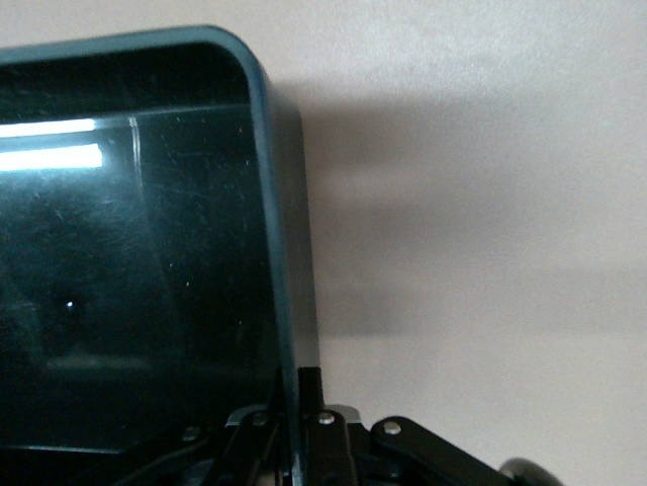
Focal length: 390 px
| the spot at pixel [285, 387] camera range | 12.8 cm |
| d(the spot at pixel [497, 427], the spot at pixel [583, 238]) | 12.6 cm |
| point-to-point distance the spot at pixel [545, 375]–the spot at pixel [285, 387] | 16.7 cm |
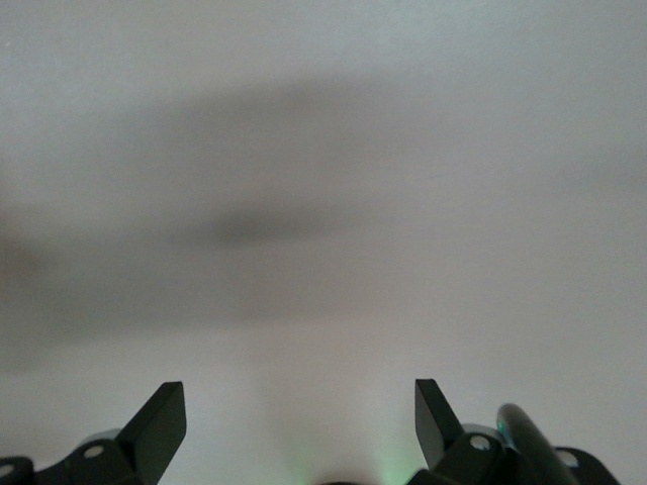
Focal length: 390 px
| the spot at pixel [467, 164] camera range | 39.1 cm |
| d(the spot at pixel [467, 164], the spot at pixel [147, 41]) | 32.9 cm |
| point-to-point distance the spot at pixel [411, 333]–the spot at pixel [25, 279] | 49.3 cm |
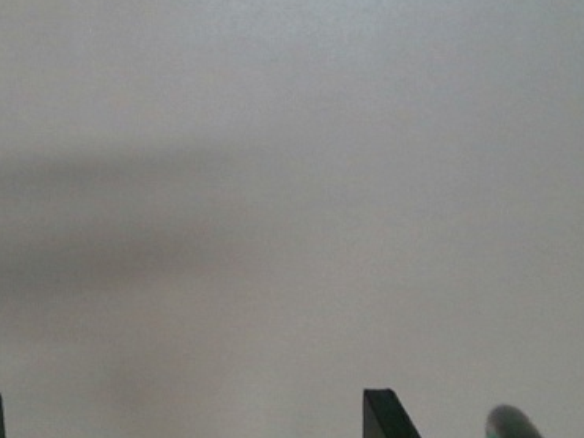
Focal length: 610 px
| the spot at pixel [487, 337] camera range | 70.7 cm |
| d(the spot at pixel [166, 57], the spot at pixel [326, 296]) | 30.7 cm |
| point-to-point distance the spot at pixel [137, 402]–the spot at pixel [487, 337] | 39.8 cm |
